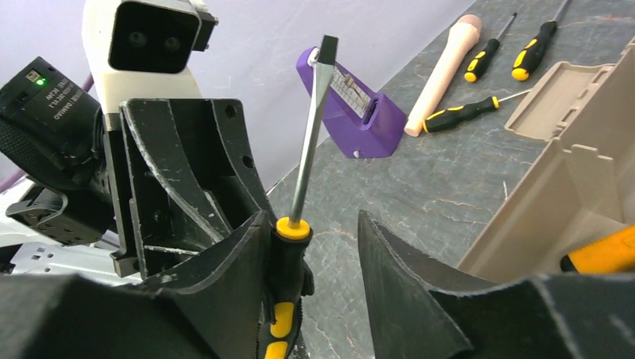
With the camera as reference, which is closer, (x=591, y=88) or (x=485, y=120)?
(x=591, y=88)

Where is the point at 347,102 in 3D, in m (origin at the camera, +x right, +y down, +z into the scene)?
(0.048, -0.120, 0.499)

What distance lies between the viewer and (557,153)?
0.876 ft

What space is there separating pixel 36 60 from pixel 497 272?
0.369 m

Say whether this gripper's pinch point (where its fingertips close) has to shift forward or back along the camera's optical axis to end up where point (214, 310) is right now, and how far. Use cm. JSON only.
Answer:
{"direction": "back", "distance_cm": 7.8}

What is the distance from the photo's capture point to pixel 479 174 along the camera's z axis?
1.356 ft

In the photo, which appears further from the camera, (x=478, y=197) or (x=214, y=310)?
(x=478, y=197)

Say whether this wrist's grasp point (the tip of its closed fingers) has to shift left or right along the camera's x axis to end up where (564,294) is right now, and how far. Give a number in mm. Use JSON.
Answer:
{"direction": "right", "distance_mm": 26}

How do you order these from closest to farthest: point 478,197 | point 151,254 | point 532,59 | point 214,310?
point 214,310 < point 151,254 < point 478,197 < point 532,59

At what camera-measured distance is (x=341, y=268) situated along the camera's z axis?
1.545 feet

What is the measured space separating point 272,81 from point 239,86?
68mm

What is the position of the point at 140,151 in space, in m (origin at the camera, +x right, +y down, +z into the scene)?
(-0.083, -0.014, 0.152)

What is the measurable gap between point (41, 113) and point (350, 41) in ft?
1.889

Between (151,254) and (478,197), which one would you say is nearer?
(151,254)

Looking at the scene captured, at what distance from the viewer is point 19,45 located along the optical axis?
1.639ft

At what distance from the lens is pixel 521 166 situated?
384mm

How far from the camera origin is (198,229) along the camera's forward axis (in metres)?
0.157

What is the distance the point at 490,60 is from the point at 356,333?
449 millimetres

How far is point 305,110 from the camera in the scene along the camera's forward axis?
71.0cm

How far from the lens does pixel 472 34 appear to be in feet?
1.720

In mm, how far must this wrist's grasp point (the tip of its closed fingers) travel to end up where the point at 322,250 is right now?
375

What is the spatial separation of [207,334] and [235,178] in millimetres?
117

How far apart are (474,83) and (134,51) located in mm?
490

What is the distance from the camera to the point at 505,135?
16.59 inches

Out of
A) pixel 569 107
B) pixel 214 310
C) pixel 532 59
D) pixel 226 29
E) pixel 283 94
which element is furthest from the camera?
pixel 283 94

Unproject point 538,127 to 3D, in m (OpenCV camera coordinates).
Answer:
(0.206, -0.049, 0.296)

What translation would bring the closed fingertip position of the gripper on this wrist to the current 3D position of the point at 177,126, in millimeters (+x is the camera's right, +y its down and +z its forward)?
(-74, -47, 27)
